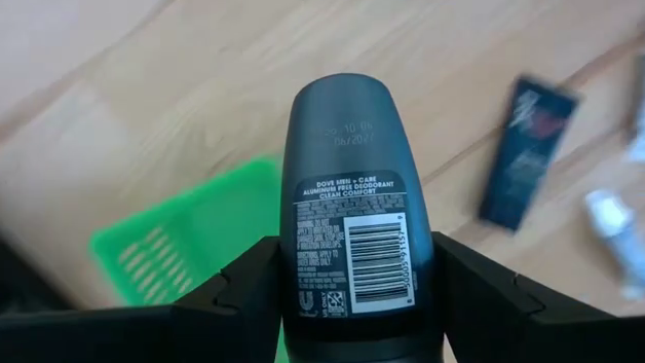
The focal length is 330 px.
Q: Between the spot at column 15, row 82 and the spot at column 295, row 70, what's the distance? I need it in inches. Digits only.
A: 7.2
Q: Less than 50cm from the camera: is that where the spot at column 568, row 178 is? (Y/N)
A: Y
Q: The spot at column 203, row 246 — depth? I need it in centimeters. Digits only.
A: 24.3
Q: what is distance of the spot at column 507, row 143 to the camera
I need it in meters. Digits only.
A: 0.217
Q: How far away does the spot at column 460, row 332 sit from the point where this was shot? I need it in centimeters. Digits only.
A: 8.0
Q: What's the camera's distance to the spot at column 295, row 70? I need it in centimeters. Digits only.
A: 21.9
